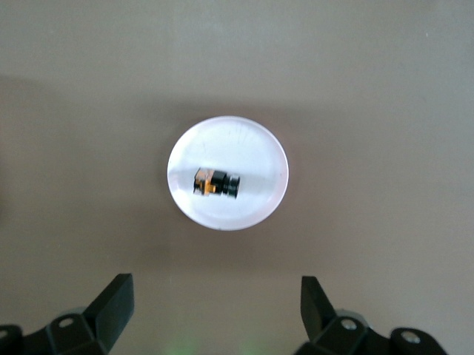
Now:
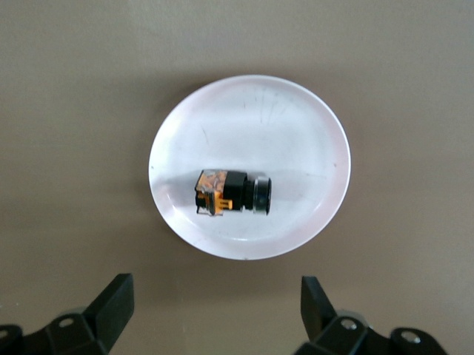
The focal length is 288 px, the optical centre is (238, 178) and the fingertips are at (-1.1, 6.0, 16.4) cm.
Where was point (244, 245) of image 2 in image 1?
[220, 219]
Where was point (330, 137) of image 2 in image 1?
[278, 158]
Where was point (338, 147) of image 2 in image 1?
[283, 164]
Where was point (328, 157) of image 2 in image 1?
[276, 170]
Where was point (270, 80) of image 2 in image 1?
[245, 121]
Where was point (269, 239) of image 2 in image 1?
[236, 217]
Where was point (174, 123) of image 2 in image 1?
[186, 138]
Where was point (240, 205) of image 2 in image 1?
[220, 190]
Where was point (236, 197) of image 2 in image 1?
[218, 185]
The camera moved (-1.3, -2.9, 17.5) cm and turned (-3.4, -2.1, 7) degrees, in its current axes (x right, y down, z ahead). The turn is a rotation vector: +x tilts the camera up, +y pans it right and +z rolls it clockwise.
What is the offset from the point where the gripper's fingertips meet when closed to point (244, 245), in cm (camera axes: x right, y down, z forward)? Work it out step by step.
In image 1: (220, 219)
Lens distortion: small
Without the rotation = (220, 219) rotated by (3.4, 2.1, -7) degrees = (235, 203)
Parallax in y = 203 - 245 = -42 px
Pixels from centre = 203 - 178 = 25 px
Depth = (focal length × move down - pixels from centre × move ahead) / parallax = (288 × (-2.9) - 25 × 17.5) / (-42) = (-835.2 - 437.5) / (-42) = -1272.7 / (-42) = 30.3 cm
Right of the camera = (x - centre x) × depth / focal length = (244 - 238) × 30.3 / 288 = 0.6 cm
Down from the camera = (y - centre y) × depth / focal length = (245 - 178) × 30.3 / 288 = 7.0 cm
From the fingertips = (right, down, depth) - fingertips = (0.6, 7.0, 30.3) - (-1.1, 6.0, 16.4) = (1.7, 1.0, 13.9) cm
If I closed now, would that point be between the fingertips? no
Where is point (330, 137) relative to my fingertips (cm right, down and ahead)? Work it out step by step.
In image 1: (278, 158)
Lens distortion: small
Without the rotation = (278, 158) rotated by (3.4, 2.1, -7) degrees = (285, 135)
Parallax in x = 285 - 330 = -45 px
Pixels from centre = 285 - 238 = 47 px
Depth = (focal length × move right - pixels from centre × move ahead) / parallax = (288 × (-1.3) - 47 × 17.5) / (-45) = (-374.4 - 822.5) / (-45) = -1196.9 / (-45) = 26.6 cm
Right of the camera = (x - centre x) × depth / focal length = (330 - 238) × 26.6 / 288 = 8.5 cm
Down from the camera = (y - centre y) × depth / focal length = (137 - 178) × 26.6 / 288 = -3.8 cm
From the fingertips = (right, down, depth) - fingertips = (8.5, -3.8, 26.6) - (-1.1, 6.0, 16.4) = (9.6, -9.8, 10.2) cm
If I closed now, would that point be between the fingertips? no
